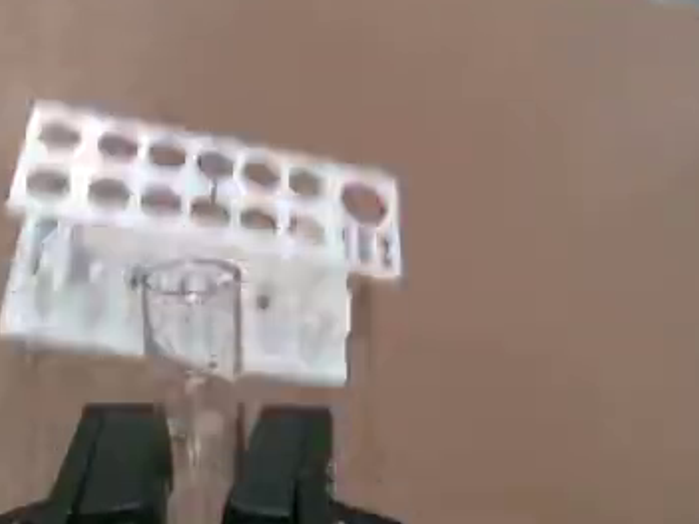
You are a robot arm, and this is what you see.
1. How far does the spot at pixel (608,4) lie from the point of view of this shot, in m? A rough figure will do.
0.87 m from the camera.
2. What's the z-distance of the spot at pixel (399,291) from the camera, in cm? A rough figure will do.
It's about 56 cm away.
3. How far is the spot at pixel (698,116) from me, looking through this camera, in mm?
Roughly 813 mm from the viewpoint.
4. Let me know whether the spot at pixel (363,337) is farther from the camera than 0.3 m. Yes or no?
yes
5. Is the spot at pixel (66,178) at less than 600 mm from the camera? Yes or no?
yes
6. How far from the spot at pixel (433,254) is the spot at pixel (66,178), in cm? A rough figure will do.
approx 29 cm
